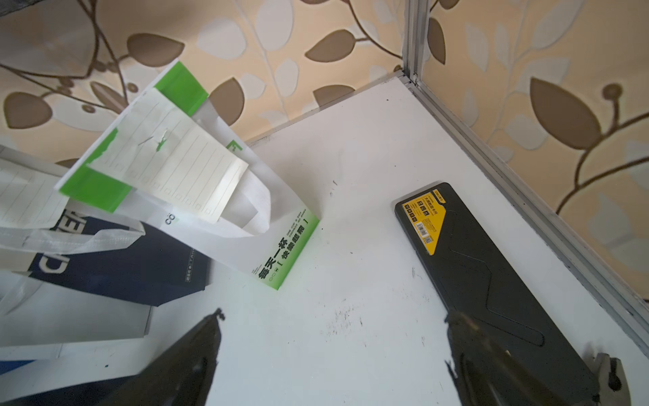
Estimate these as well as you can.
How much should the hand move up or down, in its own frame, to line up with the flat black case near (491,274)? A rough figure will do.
11 centimeters down
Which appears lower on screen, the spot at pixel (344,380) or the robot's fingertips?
the spot at pixel (344,380)
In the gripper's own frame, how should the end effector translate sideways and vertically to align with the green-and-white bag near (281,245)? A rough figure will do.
7 centimeters to the left / 11 centimeters down
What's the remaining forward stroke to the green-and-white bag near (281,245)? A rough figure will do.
20 centimeters
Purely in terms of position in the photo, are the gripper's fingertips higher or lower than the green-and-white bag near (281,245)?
lower
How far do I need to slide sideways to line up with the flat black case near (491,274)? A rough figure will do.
19 centimeters to the right
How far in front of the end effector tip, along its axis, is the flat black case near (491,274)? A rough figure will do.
15 centimeters
